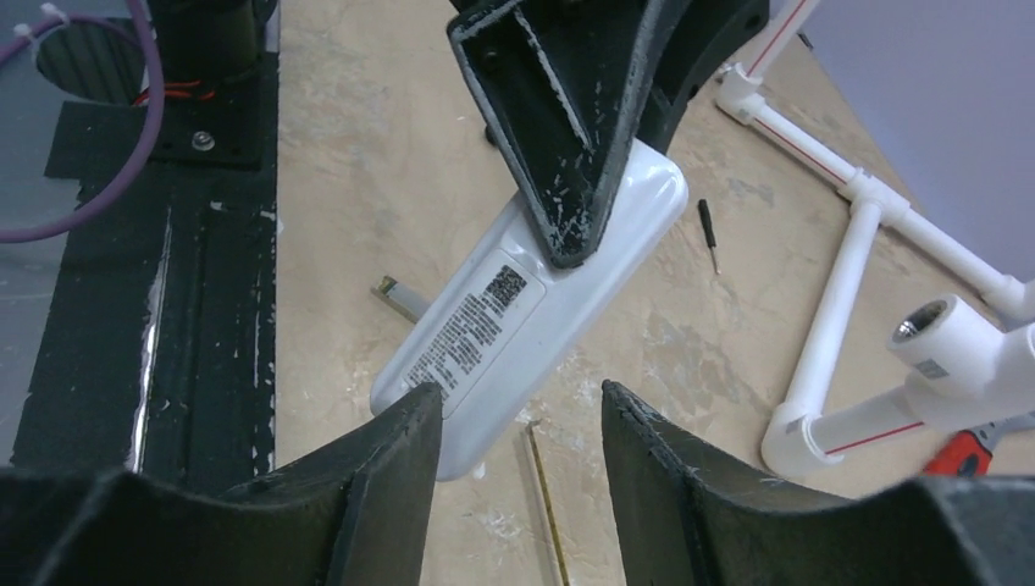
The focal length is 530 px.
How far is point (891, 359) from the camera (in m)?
0.470
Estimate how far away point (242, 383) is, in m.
0.290
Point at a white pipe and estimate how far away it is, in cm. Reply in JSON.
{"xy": [781, 29], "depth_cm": 50.8}
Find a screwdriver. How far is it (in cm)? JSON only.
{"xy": [702, 204], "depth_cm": 49.2}
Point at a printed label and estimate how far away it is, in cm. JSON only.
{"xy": [501, 299], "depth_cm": 17.1}
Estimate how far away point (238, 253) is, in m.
0.330
